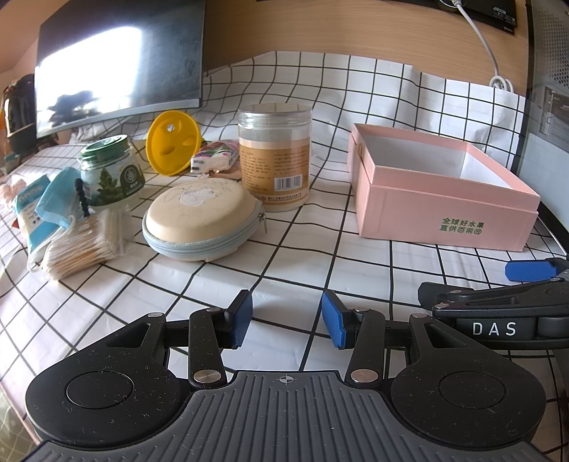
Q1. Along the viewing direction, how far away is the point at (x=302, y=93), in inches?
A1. 16.7 inches

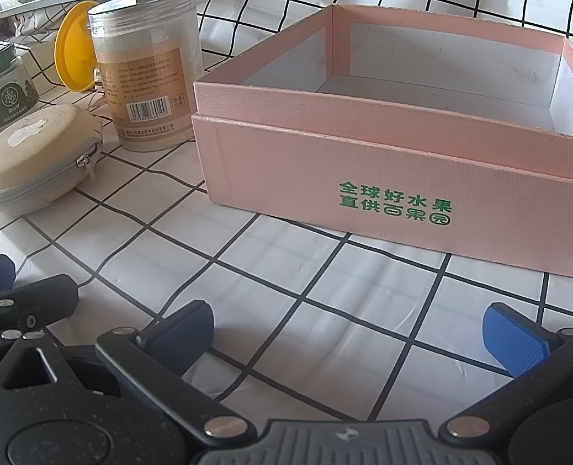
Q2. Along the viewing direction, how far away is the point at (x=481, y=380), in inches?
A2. 5.1 inches

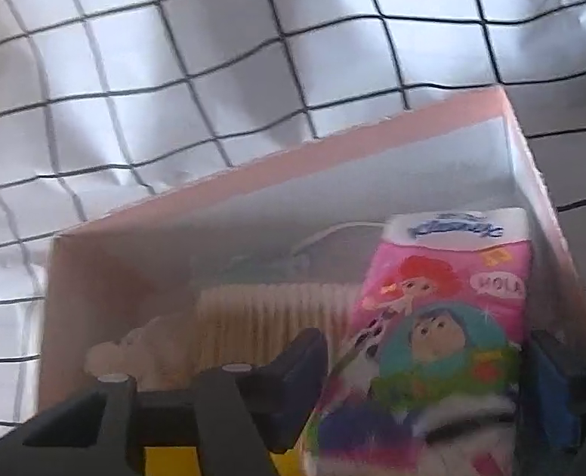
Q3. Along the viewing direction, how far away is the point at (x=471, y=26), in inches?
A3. 8.0 inches

